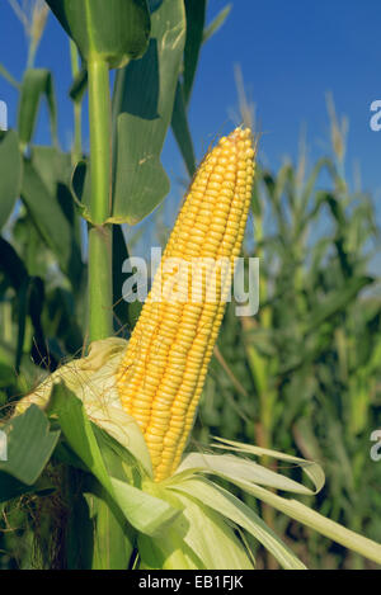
Can you estimate how wide the green husk leaf at (x=239, y=516) actually is, in mm? A rough figure will do. Leave out the unit. Answer: 27
In this picture, how far from the camera is the green husk leaf at (x=239, y=516), in mm? A rough figure will do. Leave out the unit. Answer: 393
For my lab report, what is the width of the corn cob, in mm? A rough figure will do. Leave out the unit. Answer: 39
What does the corn cob measure lengthwise, in mm? A rough figure will do. Leave out the unit. Answer: 192
